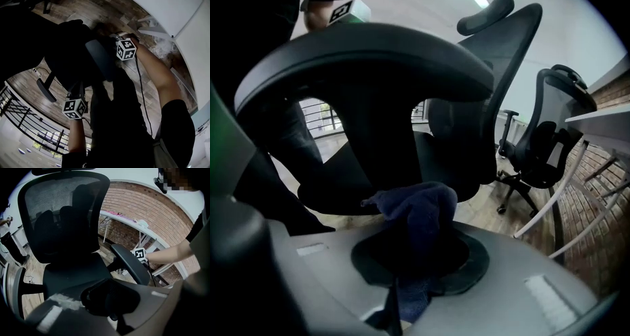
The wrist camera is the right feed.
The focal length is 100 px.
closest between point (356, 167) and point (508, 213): point (356, 167)
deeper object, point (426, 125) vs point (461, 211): point (426, 125)
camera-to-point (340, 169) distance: 8 in
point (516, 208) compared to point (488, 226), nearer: point (488, 226)
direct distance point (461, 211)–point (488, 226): 9 in
